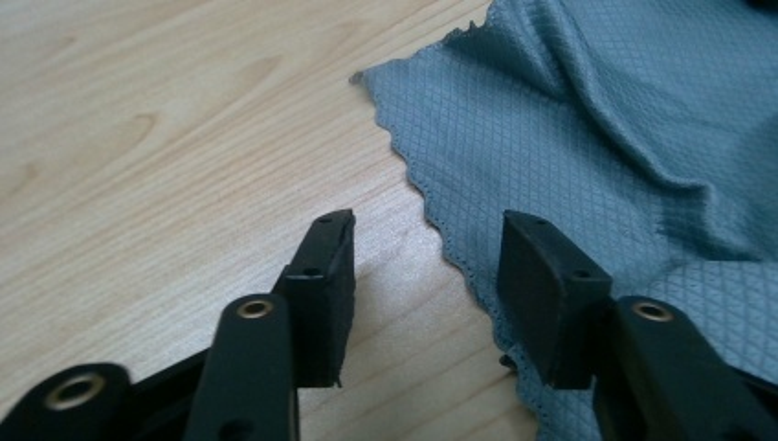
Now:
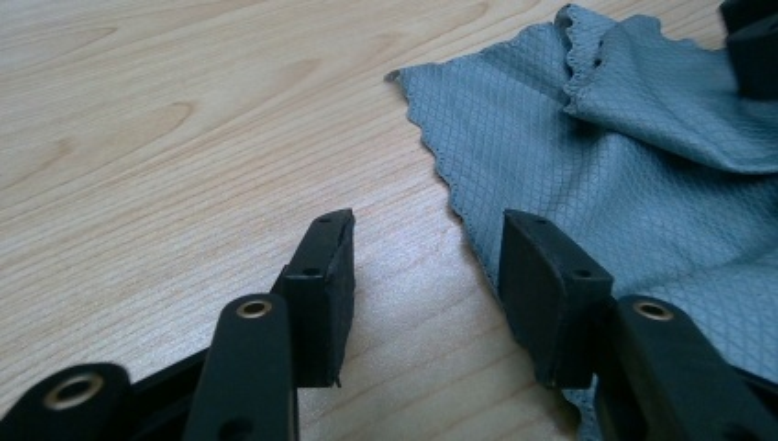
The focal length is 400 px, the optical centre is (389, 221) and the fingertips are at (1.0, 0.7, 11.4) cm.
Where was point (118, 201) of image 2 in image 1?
[86, 223]
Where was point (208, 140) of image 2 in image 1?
[171, 153]
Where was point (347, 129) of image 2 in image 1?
[308, 131]
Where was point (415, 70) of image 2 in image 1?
[380, 70]
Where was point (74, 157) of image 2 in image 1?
[41, 180]
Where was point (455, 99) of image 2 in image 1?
[424, 96]
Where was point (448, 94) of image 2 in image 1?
[416, 92]
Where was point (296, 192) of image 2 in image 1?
[258, 202]
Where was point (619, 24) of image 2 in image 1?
out of view
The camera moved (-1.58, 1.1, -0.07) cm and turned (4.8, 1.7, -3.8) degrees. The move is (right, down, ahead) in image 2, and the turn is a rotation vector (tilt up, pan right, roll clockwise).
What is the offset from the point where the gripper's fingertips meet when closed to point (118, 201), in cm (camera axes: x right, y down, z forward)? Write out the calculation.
Match in image 1: (86, 223)
Lens distortion: small
Corrected for the turn = (86, 223) rotated by (-4.8, -1.7, 3.8) degrees = (66, 236)
Shift in x = 66 - 118 = -52 px
Pixels from centre = 66 - 389 = -323 px
Depth = (focal length * move right - pixels from centre * move ahead) / shift = (400 * (-1.58) - (-323) * (-0.07)) / (-52) = (-632 - 22.61) / (-52) = -654.61 / (-52) = 12.6 cm
Right of the camera = (x - centre x) * depth / focal length = (118 - 389) * 12.6 / 400 = -8.5 cm
Down from the camera = (y - centre y) * depth / focal length = (201 - 221) * 12.6 / 400 = -0.6 cm
Offset = (right, down, depth) - fingertips = (-8.5, -0.6, 12.6) - (1.0, 0.7, 11.4) = (-9.5, -1.3, 1.2) cm
Is that point where the fingertips would close? no
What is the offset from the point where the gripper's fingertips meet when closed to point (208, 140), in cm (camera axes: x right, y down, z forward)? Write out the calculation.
Match in image 1: (171, 153)
Lens distortion: small
Corrected for the turn = (171, 153) rotated by (-4.8, -1.7, 3.8) degrees = (162, 172)
Shift in x = 162 - 208 = -46 px
Pixels from centre = 162 - 389 = -227 px
Depth = (focal length * move right - pixels from centre * move ahead) / shift = (400 * (-1.58) - (-227) * (-0.07)) / (-46) = (-632 - 15.89) / (-46) = -647.89 / (-46) = 14.1 cm
Right of the camera = (x - centre x) * depth / focal length = (208 - 389) * 14.1 / 400 = -6.4 cm
Down from the camera = (y - centre y) * depth / focal length = (140 - 221) * 14.1 / 400 = -2.9 cm
Offset = (right, down, depth) - fingertips = (-6.4, -2.9, 14.1) - (1.0, 0.7, 11.4) = (-7.4, -3.6, 2.7) cm
Is that point where the fingertips would close? no
